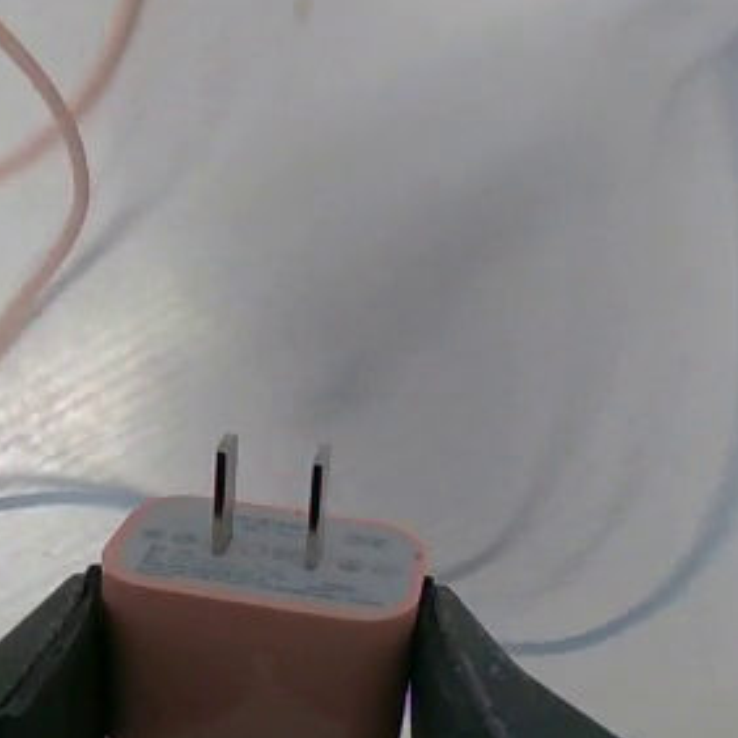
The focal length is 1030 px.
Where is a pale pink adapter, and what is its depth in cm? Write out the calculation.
Location: (257, 621)
Edge pixels: (106, 625), (406, 671)
Span in the image = √((406 - 106)² + (671 - 625)²) = 304 px
Real span ≈ 3.9 cm
Distance from the camera = focal length · real span / span in the image = 1030 · 3.9 / 304 = 13.2 cm
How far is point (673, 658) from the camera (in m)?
0.272
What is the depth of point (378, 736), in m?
0.134
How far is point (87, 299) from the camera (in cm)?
24.7
